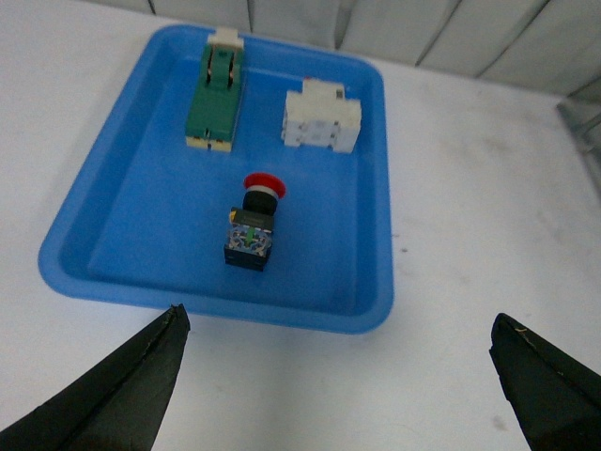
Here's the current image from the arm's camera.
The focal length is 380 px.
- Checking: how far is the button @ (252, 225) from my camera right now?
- 11.7 inches
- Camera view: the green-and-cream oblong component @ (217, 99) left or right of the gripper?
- left
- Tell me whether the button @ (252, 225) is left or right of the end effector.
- left
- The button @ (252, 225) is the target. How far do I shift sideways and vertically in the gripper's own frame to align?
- left 1.8 inches / down 3.0 inches
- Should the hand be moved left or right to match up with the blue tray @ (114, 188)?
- left
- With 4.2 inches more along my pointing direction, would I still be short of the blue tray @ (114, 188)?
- yes
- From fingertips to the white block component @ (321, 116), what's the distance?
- 11.8 inches
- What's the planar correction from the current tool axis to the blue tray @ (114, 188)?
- left 6.7 inches / down 2.4 inches
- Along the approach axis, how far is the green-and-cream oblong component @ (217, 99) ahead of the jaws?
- 12.2 inches
